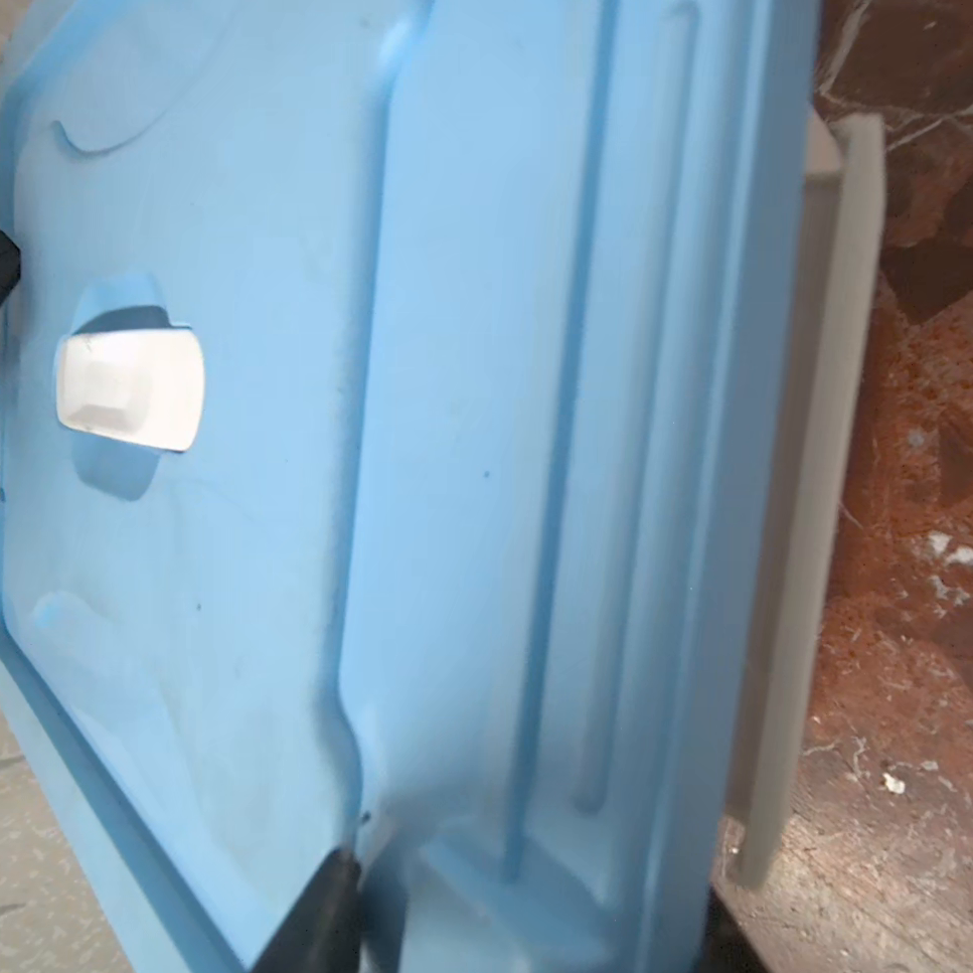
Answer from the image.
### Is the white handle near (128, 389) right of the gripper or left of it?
Left.

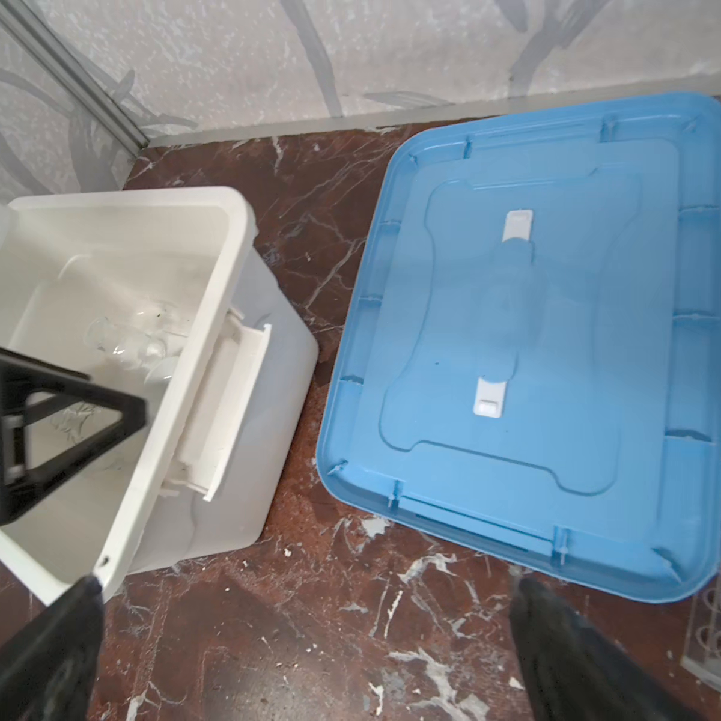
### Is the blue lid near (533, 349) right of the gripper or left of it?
Right.

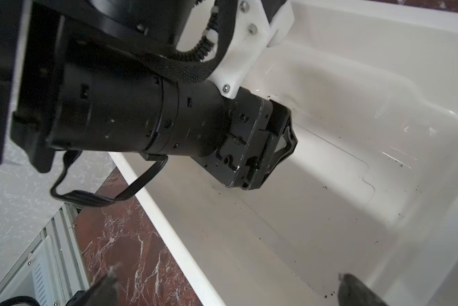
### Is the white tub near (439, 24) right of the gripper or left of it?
Right.

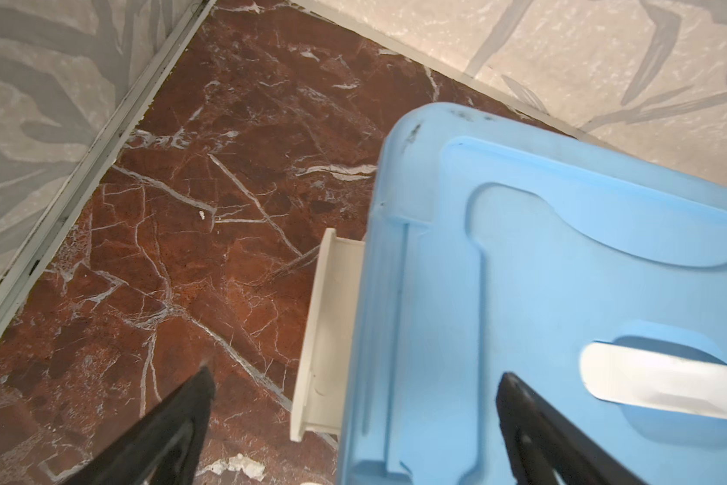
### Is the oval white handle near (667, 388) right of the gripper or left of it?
Right.

